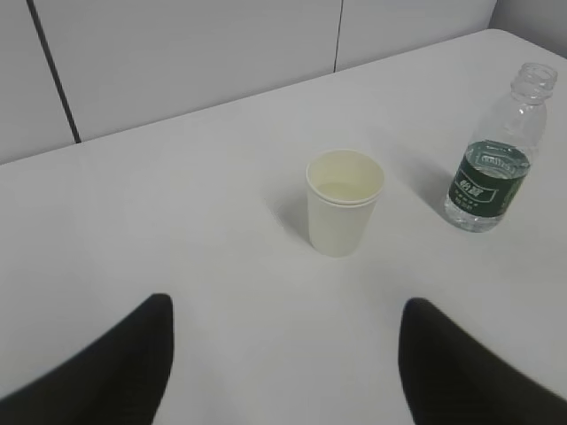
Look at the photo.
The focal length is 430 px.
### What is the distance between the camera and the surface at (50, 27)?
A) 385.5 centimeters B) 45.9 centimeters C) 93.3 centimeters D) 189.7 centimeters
B) 45.9 centimeters

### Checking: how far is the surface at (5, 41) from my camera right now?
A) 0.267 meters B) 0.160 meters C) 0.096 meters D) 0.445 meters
D) 0.445 meters

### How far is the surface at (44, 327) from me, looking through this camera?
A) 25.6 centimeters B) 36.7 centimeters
B) 36.7 centimeters

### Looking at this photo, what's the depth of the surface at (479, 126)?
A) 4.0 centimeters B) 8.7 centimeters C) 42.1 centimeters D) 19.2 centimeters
C) 42.1 centimeters

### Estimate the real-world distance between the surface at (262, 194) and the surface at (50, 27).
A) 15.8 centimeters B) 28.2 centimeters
B) 28.2 centimeters

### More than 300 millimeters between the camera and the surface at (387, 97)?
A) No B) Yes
B) Yes

